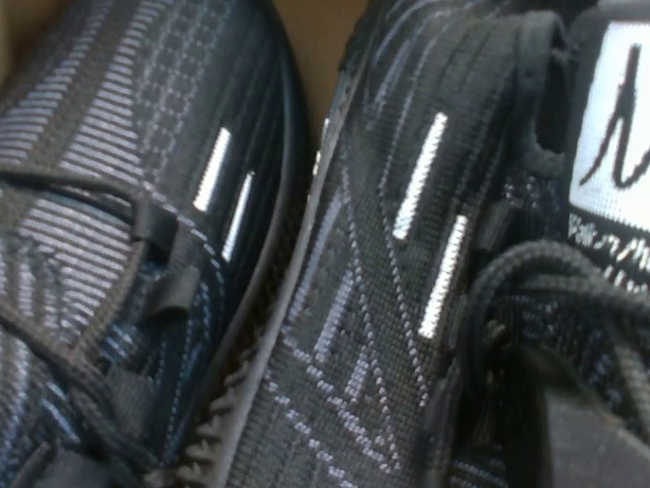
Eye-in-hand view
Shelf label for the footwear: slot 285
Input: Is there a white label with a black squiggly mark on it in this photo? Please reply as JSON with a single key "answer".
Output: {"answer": "yes"}
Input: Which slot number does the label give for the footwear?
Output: The label gives slot 285 for the footwear.
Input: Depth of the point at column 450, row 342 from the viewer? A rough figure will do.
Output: From where the picture was taken, the point at column 450, row 342 is about 11 cm away.
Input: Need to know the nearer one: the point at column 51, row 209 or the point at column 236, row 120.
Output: Measured from the camera, the closer of the point at column 51, row 209 and the point at column 236, row 120 is the point at column 51, row 209.
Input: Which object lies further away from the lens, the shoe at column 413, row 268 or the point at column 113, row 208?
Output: Comparing the shoe at column 413, row 268 with the point at column 113, row 208, the object at greater depth is the point at column 113, row 208.
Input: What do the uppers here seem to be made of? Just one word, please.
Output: Fabric
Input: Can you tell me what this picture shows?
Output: It shows a close-up of two dark sneakers side by side, with white stitched patterns and dark laces.
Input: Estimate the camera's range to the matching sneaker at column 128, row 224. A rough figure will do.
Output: The range from the camera to the matching sneaker at column 128, row 224 is 14 cm.
